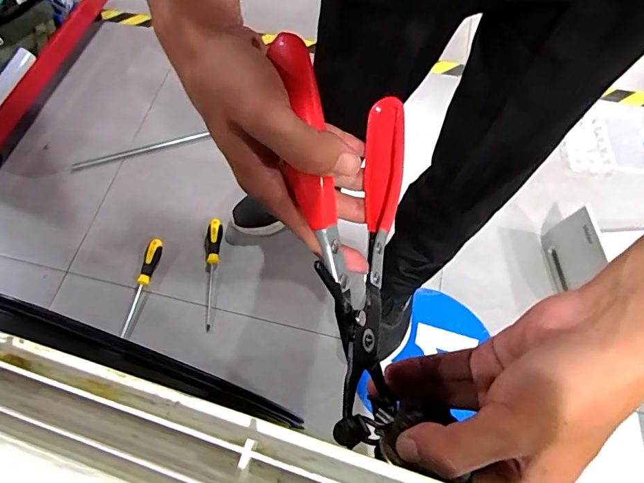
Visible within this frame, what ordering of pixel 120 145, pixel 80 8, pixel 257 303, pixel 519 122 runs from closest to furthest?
pixel 519 122 → pixel 257 303 → pixel 120 145 → pixel 80 8

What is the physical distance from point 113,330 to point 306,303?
1.305 ft

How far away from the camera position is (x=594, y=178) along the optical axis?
1130mm

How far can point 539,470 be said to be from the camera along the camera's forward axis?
0.212 meters

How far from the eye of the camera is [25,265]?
35.03 inches

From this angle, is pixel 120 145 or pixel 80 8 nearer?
pixel 120 145

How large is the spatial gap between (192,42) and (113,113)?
4.048ft

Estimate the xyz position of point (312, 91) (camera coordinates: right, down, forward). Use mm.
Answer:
(-5, -73, 217)

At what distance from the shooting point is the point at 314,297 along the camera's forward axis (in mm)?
955

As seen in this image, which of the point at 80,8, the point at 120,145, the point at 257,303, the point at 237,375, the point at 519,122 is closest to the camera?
the point at 519,122

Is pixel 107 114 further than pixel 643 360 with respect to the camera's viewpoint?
Yes

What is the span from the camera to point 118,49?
1448mm

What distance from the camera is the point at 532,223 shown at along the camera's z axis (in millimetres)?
1079

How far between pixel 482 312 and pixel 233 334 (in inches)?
20.72

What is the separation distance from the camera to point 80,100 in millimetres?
1308

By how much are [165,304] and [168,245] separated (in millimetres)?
143

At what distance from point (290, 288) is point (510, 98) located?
61.6 centimetres

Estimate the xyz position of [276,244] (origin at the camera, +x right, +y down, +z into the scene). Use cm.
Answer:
(-11.0, 0.8, 102.8)

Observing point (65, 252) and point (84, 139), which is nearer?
point (65, 252)

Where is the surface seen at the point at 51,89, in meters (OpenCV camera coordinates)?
(-0.836, -0.471, 1.301)

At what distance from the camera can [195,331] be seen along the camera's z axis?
2.915 ft

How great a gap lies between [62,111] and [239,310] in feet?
2.895

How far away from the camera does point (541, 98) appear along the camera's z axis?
1.450 ft
